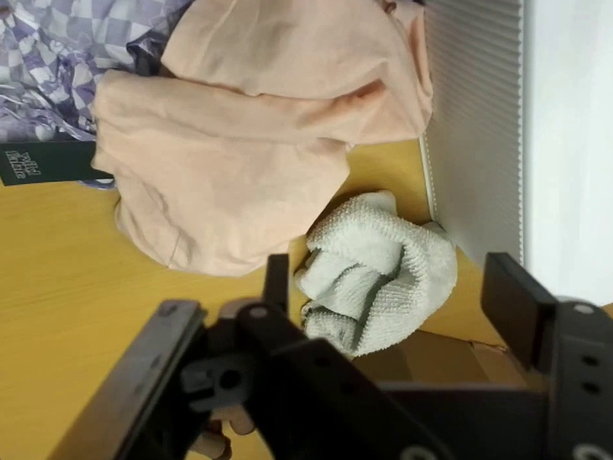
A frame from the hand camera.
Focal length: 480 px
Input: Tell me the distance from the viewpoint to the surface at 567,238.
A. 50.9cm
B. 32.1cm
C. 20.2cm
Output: B
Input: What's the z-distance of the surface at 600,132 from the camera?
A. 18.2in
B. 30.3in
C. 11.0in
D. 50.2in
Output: C
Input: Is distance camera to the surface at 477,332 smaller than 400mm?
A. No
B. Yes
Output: A
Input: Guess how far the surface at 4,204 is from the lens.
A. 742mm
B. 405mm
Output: B
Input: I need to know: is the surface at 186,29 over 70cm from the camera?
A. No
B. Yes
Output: A
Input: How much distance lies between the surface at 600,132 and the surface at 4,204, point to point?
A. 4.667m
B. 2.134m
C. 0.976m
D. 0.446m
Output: D
